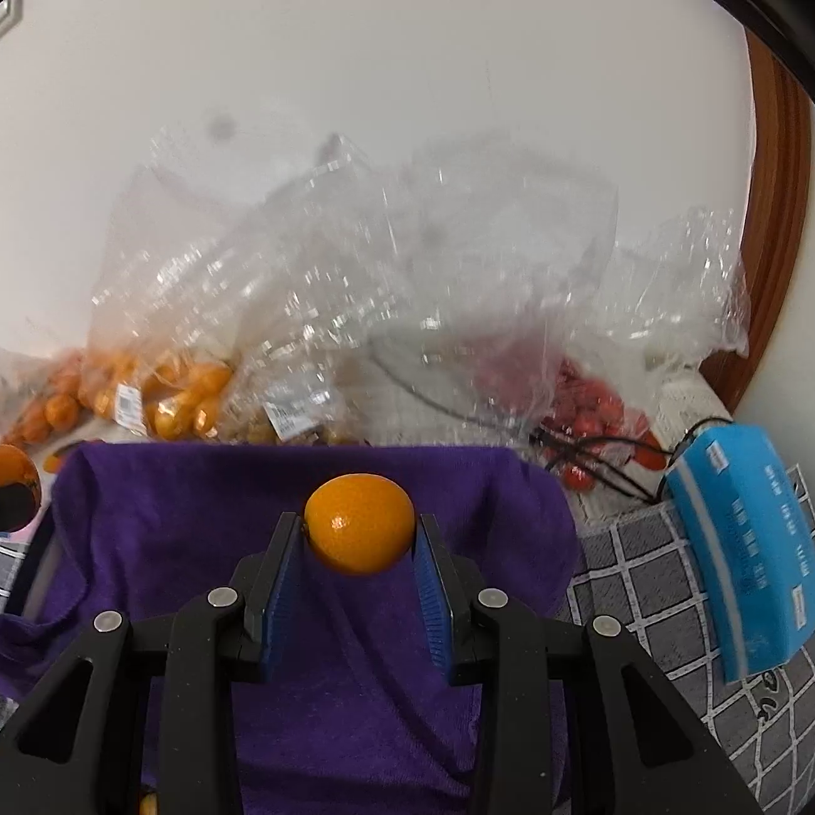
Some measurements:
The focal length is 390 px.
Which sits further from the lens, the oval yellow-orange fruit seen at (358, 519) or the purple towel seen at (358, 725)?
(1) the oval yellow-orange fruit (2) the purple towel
(2) the purple towel

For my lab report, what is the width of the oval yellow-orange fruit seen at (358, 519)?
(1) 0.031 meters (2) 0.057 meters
(1) 0.031 meters

